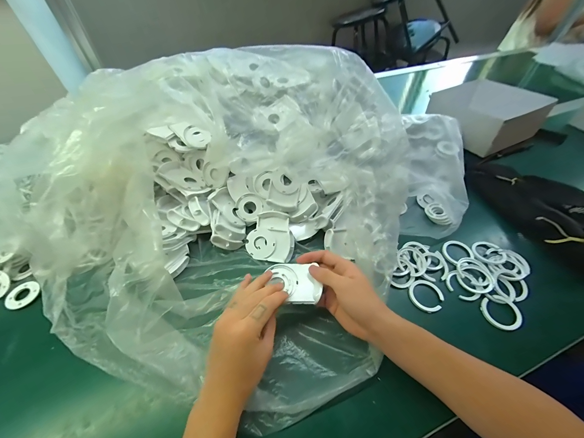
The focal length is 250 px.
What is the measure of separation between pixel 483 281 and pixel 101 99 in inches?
29.17

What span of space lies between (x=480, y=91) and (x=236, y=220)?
2.867ft

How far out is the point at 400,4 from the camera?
145.1cm

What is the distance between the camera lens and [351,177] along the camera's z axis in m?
0.42

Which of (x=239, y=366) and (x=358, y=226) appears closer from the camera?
(x=239, y=366)

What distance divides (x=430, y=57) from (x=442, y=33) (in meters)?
0.18

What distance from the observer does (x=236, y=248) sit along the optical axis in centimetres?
45.3

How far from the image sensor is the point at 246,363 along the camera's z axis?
0.26m

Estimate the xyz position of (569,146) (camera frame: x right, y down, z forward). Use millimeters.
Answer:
(732, -191, 648)

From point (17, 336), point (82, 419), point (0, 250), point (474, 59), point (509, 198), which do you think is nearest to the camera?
point (82, 419)

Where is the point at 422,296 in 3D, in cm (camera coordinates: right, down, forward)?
(20.8, 12.4, 39.2)

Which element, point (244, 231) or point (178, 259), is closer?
point (178, 259)

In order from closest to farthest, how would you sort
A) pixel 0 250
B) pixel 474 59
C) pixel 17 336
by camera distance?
pixel 17 336, pixel 0 250, pixel 474 59

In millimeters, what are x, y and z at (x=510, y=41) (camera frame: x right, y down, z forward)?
(1411, -1146, 1588)

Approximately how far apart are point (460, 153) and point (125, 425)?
28.38 inches

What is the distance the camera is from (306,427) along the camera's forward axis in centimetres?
30.0

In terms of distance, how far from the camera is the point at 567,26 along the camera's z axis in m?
1.11

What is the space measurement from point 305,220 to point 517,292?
0.36m

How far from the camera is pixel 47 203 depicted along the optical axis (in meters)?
0.34

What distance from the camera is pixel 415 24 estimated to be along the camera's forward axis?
5.649 feet

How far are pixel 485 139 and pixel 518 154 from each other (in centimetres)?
16.3

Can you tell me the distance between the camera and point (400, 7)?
4.834ft
